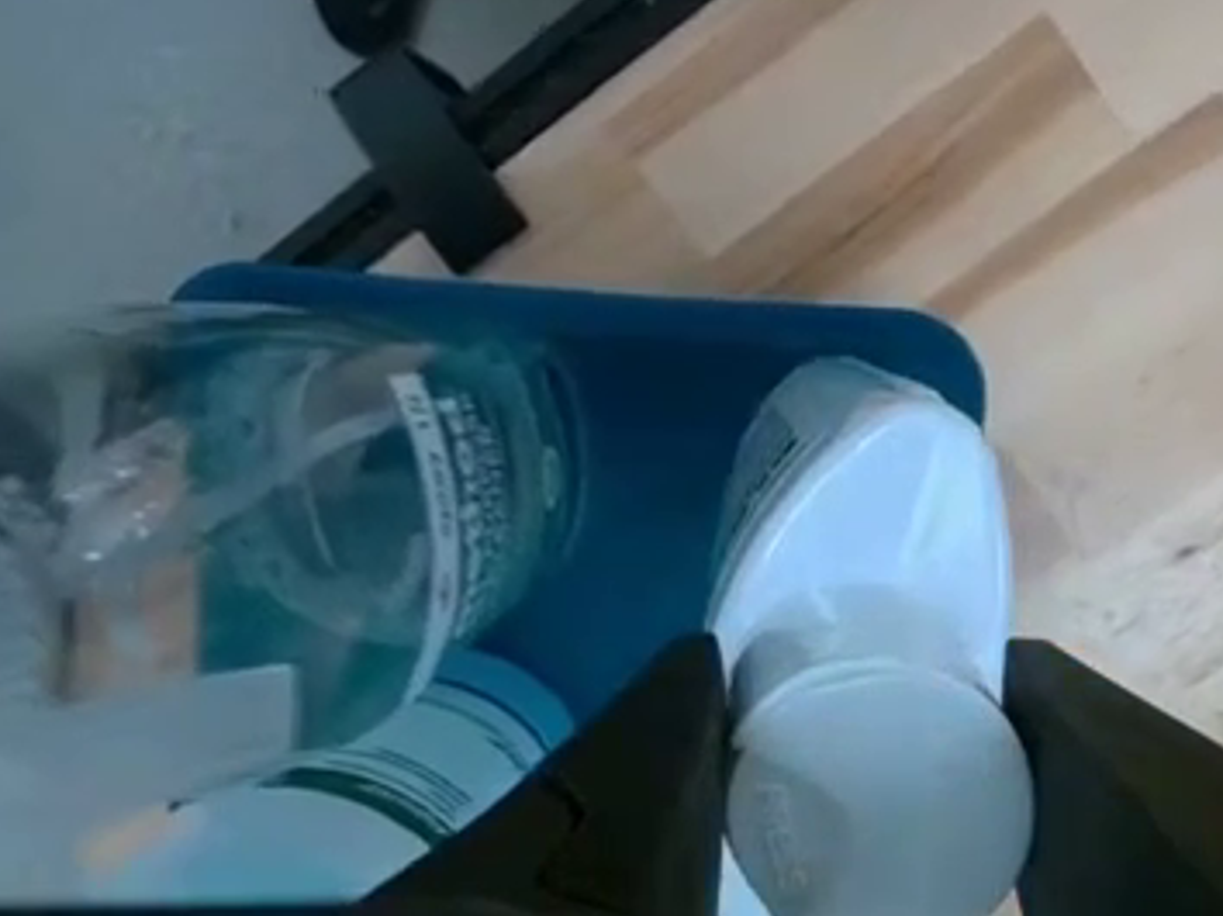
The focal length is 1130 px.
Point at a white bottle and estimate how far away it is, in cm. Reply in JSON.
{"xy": [886, 454], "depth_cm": 11.2}
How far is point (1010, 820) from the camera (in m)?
0.09
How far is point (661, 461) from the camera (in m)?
0.32
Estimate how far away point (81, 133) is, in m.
1.04
